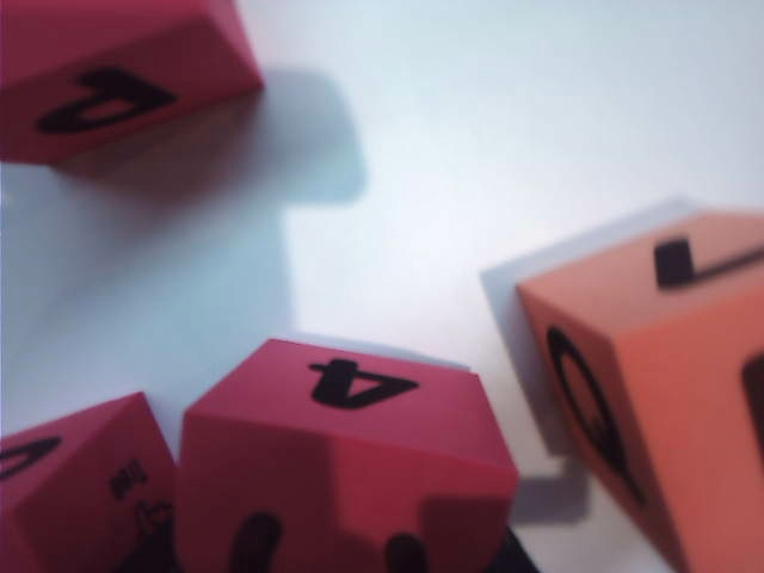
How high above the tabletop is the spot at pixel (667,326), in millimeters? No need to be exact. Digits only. 50
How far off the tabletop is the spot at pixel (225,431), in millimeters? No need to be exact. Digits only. 48
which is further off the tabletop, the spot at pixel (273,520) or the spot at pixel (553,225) spot at pixel (273,520)
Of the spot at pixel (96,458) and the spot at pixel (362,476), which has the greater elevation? spot at pixel (362,476)
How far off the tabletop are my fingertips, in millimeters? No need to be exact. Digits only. 36
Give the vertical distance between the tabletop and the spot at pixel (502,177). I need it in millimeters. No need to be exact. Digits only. 0
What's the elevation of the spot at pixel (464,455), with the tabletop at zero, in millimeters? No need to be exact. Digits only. 50
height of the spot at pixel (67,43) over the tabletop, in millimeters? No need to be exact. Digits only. 50
